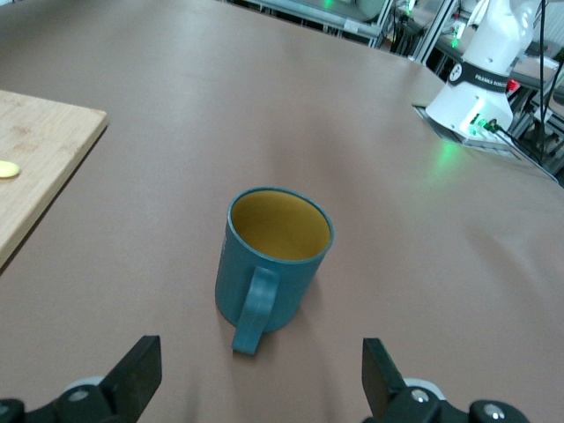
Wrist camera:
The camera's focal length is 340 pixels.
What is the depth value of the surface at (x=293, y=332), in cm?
Roughly 29.5 centimetres from the viewpoint.
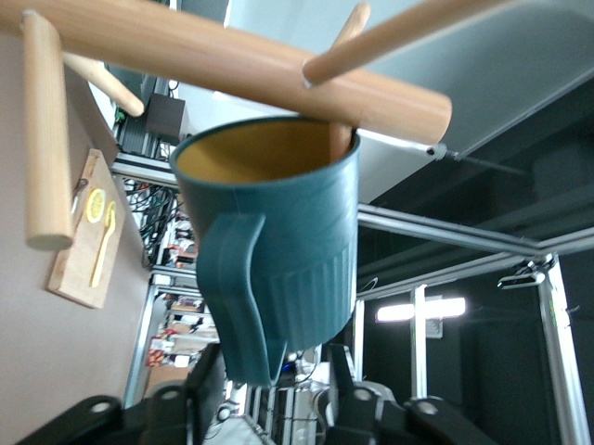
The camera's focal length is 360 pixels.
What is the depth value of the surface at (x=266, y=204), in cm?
Roughly 12.4 centimetres from the viewpoint.
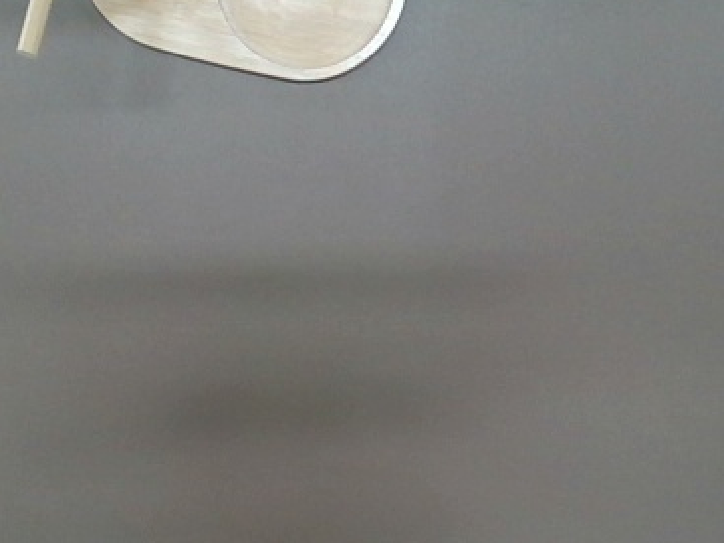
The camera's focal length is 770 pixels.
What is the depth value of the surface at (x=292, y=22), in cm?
Roughly 52.8 centimetres from the viewpoint.
